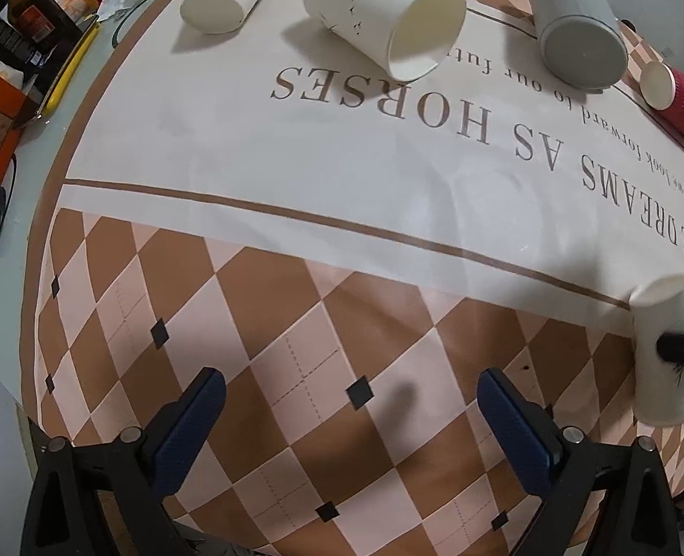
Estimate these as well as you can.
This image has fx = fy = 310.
The Euclidean distance from the table @ x=298, y=151 to the point at x=395, y=439 measures 16.6 cm.
From where the picture was taken, the table @ x=298, y=151 is about 16.2 cm away.
The point at x=548, y=277 appears at a camera distance of 15.0 cm.
